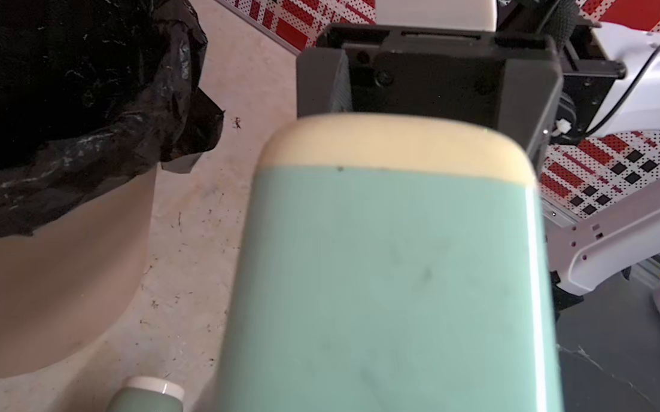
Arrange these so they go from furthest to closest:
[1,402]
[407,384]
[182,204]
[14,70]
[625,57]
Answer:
[182,204], [1,402], [14,70], [625,57], [407,384]

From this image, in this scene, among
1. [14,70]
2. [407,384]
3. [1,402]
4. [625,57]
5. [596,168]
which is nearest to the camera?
[407,384]

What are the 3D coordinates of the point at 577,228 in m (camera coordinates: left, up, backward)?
(-0.284, -0.023, -0.434)

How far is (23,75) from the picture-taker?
1.148 feet

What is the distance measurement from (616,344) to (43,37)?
2.699 ft

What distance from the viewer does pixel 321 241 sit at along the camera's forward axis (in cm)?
6.2

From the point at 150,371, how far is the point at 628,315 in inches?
29.34

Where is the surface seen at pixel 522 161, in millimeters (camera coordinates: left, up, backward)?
(-33, 7, -65)

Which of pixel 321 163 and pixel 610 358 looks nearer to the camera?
pixel 321 163

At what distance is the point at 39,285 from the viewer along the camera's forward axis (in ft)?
0.91

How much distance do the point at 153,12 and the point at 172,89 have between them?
0.06m

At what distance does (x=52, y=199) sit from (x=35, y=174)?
0.01 m

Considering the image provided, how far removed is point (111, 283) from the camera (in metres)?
0.35

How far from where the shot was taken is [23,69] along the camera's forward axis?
1.135 ft

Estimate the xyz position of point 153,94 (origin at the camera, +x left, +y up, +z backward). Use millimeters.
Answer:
(90, 55, -218)

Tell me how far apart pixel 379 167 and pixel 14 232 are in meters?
0.18

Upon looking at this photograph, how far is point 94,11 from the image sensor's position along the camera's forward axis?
312 mm

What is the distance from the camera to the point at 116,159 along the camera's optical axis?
0.677ft

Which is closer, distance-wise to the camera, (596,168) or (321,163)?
(321,163)

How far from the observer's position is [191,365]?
43.4cm

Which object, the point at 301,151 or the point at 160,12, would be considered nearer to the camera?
the point at 301,151

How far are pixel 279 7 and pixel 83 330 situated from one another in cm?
62.5

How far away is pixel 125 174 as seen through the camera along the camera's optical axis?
0.710 feet
